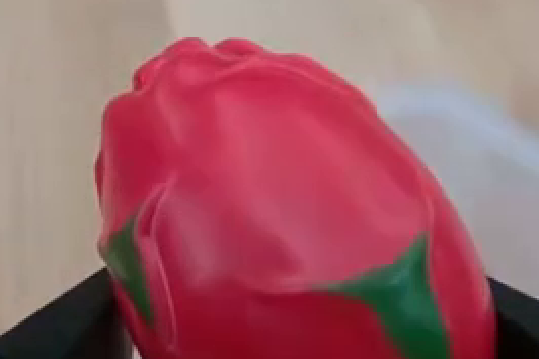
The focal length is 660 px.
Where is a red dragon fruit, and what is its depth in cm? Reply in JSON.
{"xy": [288, 276], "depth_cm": 7.0}
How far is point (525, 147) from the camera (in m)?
0.219
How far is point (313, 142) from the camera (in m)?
0.076
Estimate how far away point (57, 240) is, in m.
0.221
